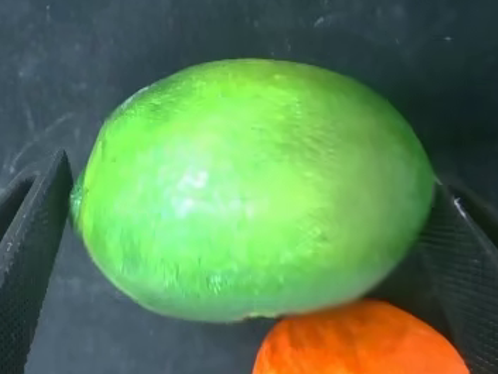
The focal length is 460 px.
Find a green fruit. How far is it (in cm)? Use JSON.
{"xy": [254, 191], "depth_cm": 8.5}
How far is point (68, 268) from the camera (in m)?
0.17
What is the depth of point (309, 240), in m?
0.09
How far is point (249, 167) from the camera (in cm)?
8.5
